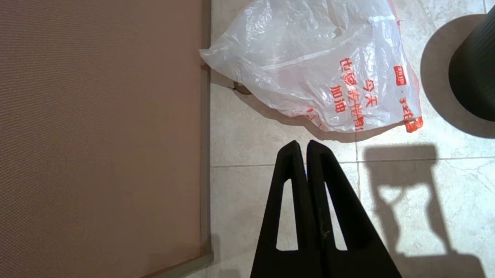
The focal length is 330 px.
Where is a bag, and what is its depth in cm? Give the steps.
Location: (308, 47)
Endpoints: (202, 57), (405, 57)
Size in the image = 405 - 202 = 203 px
Real size ≈ 37.7 cm
Depth = focal length × real size / size in the image = 330 × 37.7 / 203 = 61.3 cm
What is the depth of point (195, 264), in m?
0.55
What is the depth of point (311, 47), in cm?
64.8
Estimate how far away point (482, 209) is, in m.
0.64
